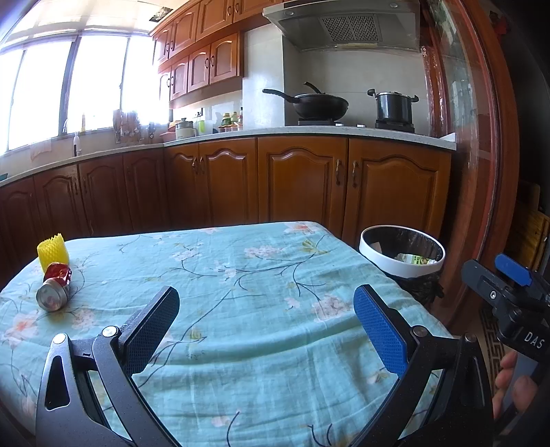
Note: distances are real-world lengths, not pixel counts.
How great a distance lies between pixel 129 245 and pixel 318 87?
4.853 ft

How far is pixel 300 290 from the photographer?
303 millimetres

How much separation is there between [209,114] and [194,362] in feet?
6.92

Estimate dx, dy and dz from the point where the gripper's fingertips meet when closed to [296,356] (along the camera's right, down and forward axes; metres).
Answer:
(0.033, 0.099, 0.057)

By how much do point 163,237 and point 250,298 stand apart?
31.0cm

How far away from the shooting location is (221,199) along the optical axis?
1.27m

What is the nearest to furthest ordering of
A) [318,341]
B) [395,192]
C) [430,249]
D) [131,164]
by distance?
[318,341]
[430,249]
[395,192]
[131,164]

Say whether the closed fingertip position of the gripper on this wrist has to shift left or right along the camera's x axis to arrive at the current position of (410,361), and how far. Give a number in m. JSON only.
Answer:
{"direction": "right", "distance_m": 0.050}

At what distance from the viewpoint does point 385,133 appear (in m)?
0.66

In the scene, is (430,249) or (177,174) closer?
(430,249)

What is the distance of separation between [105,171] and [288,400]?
1.57 metres

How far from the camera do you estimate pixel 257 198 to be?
112.2cm

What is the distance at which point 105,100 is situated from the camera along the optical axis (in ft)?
4.46

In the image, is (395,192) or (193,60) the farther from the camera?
(193,60)

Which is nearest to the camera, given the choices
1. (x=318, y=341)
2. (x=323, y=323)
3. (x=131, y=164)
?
(x=318, y=341)

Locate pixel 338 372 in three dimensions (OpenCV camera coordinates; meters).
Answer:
(0.072, 0.144, 0.163)

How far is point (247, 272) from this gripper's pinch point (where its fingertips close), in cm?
22.8

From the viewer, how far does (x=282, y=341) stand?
0.679ft

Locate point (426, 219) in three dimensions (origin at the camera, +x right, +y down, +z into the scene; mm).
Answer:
(664, -26, 685)

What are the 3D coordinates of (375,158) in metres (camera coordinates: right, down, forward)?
(0.444, -0.270, 0.741)

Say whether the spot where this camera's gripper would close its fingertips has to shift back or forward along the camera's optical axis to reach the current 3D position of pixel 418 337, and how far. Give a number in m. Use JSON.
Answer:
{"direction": "back", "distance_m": 0.072}

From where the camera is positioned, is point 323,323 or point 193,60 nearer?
point 323,323

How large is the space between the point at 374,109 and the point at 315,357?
1.43 meters

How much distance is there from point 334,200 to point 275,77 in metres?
0.91

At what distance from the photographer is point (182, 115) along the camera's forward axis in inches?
79.43

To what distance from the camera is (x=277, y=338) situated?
0.21 meters

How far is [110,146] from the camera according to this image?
4.636 ft
